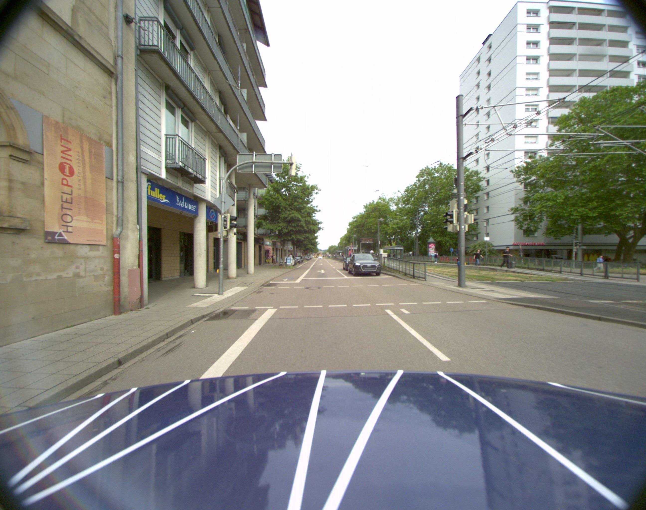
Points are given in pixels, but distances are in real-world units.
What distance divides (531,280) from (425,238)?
165ft

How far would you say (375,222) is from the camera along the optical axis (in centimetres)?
6146

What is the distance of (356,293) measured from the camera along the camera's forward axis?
371 inches

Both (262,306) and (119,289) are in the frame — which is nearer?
(119,289)

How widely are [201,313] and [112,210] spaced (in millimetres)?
3245

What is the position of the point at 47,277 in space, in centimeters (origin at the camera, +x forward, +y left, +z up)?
(400, 488, -35)

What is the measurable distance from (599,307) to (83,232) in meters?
13.0

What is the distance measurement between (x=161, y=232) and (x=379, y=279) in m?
13.2

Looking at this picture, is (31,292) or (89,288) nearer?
(31,292)

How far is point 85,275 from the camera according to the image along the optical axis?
4661 millimetres

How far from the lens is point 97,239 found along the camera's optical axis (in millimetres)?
4873

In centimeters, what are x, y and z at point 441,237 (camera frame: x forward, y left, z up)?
(4824, -2498, 415)

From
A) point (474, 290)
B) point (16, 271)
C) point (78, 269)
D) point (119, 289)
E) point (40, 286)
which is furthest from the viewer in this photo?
point (474, 290)

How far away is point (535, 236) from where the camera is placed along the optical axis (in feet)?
132

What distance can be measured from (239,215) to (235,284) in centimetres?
1627

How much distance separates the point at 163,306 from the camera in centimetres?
717

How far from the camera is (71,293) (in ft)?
14.4

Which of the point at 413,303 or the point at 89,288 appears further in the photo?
the point at 413,303

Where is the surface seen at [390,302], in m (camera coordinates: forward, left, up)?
(7.53, -2.18, -1.50)

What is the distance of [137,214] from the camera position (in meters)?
6.05

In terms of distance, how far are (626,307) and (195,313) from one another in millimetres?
12254

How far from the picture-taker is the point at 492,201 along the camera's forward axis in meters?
45.7

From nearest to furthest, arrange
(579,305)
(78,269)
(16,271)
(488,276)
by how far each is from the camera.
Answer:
1. (16,271)
2. (78,269)
3. (579,305)
4. (488,276)
